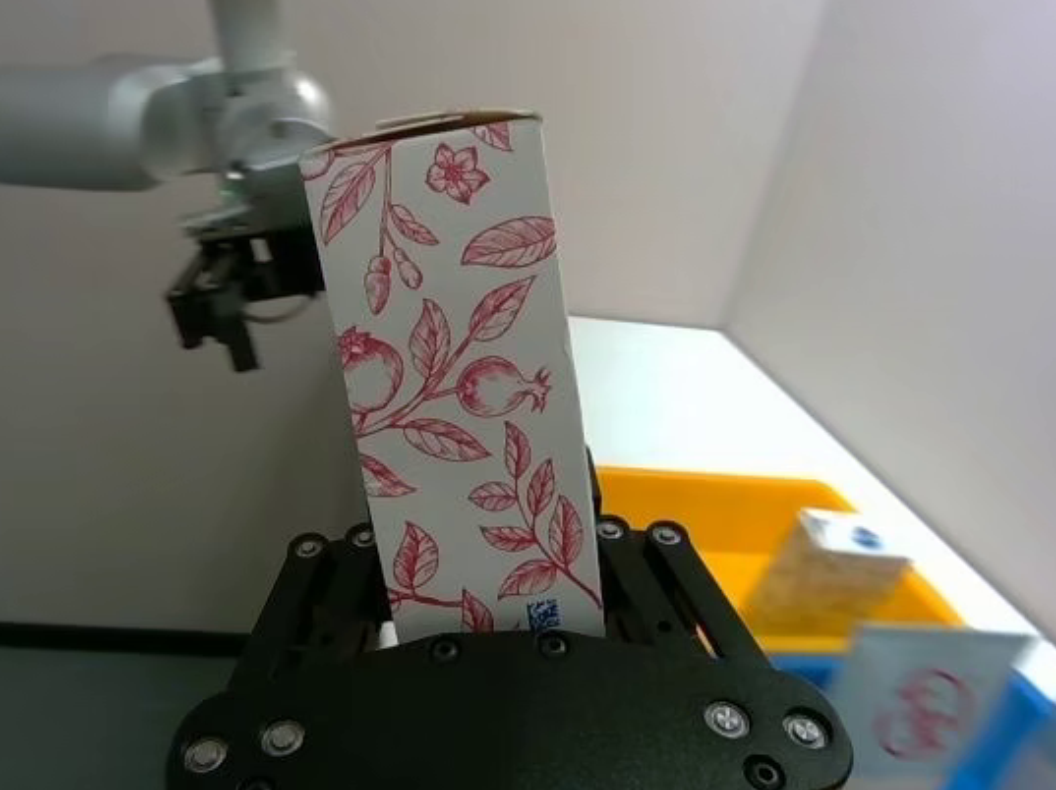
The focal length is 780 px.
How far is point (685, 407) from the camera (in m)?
0.829
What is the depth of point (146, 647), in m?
1.214
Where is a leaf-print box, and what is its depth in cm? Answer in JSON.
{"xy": [429, 209], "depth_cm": 12.8}
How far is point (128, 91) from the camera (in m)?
0.464
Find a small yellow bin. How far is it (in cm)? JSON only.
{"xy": [740, 517], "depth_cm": 56.0}
